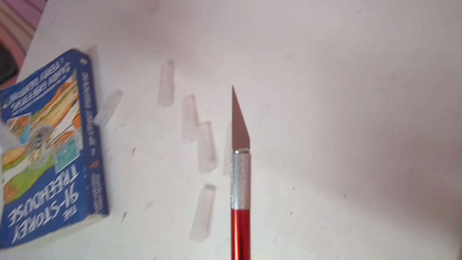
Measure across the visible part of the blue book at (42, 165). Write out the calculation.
Real size ≈ 19.7 cm
Endpoints: (32, 73), (51, 233)
Size in pixels = √((51 - 32)² + (233 - 73)²) = 161 px
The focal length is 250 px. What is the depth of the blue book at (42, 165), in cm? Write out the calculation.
Distance from the camera = focal length × real size / size in pixels = 250 × 19.7 / 161 = 30.6 cm
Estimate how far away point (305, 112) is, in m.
0.200
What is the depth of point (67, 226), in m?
0.258
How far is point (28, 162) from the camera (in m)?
0.299
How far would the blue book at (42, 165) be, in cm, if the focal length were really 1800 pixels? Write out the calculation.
Distance from the camera = focal length × real size / size in pixels = 1800 × 19.7 / 161 = 220.2 cm
